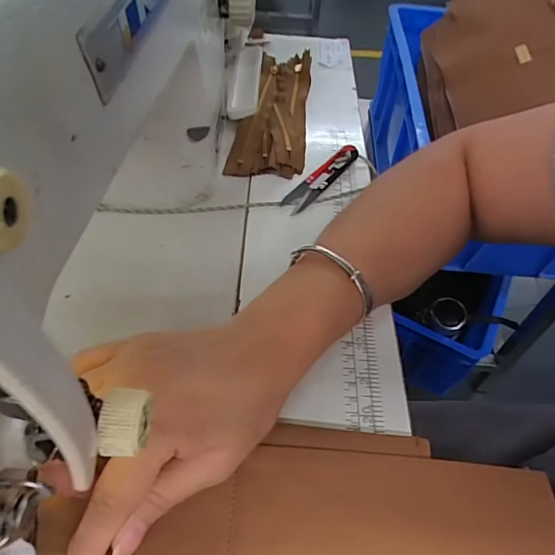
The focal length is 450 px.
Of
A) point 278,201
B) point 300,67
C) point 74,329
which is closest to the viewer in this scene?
point 74,329

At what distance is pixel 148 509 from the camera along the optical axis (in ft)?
0.697

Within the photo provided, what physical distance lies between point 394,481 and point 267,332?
0.351ft

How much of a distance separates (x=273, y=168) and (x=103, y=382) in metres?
0.253

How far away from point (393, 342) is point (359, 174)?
0.183 meters

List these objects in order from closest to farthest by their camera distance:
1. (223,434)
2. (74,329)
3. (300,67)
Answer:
(223,434), (74,329), (300,67)

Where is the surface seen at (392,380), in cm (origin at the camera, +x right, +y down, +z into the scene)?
(7.4, 6.7, 29.5)

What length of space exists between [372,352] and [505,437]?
227mm

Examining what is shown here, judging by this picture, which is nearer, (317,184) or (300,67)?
(317,184)

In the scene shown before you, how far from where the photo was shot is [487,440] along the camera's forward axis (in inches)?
17.21

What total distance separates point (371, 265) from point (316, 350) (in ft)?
0.215

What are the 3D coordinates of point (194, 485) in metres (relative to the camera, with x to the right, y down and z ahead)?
(-0.040, 0.100, 0.218)

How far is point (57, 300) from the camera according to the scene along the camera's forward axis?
0.317 metres

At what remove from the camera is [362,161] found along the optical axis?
1.413ft

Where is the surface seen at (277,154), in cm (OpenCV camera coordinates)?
(0.0, -11.3, 41.8)

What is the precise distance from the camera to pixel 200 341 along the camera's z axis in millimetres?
241

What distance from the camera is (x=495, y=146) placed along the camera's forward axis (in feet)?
1.060

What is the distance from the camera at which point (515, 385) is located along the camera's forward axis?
103.4 cm

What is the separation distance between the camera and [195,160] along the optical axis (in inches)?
13.88

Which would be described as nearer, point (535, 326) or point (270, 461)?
point (270, 461)

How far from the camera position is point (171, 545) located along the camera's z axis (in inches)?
8.79

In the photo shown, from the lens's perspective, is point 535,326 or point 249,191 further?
point 535,326

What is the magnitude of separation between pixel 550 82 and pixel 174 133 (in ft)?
2.124
